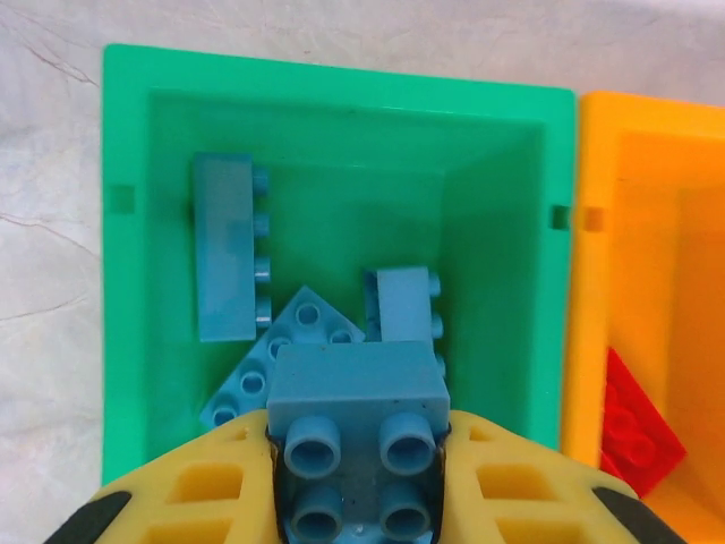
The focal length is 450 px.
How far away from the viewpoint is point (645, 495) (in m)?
0.192

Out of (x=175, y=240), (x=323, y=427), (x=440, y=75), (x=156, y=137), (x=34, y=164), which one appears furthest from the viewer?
(x=440, y=75)

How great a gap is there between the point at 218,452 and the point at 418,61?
6.94 inches

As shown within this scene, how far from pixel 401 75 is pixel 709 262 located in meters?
0.178

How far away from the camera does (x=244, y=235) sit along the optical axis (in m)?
0.151

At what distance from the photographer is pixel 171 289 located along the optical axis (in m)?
0.133

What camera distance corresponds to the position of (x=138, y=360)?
105 millimetres

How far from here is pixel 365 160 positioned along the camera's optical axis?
0.173 metres

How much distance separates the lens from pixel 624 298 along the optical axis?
209 millimetres

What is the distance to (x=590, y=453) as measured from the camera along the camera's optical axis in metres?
0.125

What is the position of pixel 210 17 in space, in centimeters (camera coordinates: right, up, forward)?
(-5.8, 10.2, 17.6)

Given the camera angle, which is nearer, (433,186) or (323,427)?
(323,427)

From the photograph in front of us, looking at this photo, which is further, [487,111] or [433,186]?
[433,186]

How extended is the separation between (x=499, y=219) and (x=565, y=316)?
3.8cm

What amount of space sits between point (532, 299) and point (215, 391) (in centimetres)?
11.4

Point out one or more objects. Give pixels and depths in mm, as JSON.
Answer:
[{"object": "green bin", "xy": [340, 85], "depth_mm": 109}, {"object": "blue brick", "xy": [357, 391], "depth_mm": 73}]

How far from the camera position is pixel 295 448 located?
0.233 feet

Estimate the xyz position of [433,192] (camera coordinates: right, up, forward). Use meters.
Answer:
(0.033, 0.035, 0.191)
